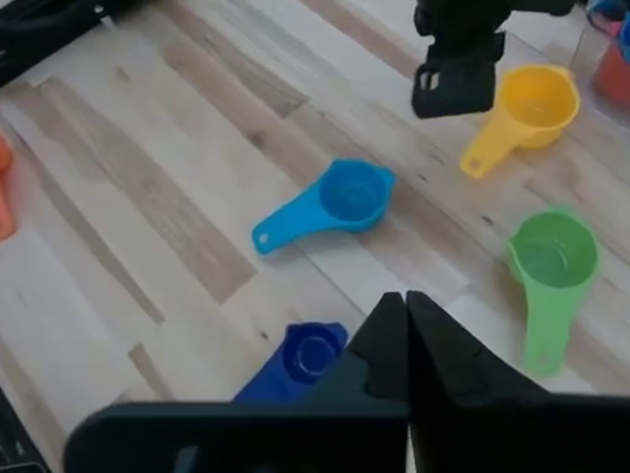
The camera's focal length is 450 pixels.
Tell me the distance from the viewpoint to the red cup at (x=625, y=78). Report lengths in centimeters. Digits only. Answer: 40.4
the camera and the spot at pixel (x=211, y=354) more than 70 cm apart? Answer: No
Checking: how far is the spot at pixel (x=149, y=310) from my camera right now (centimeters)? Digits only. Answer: 42.6
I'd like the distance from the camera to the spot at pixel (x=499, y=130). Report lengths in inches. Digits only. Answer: 16.5
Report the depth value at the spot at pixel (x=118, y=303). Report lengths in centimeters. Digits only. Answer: 43.4
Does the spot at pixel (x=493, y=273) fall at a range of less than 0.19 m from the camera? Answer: No
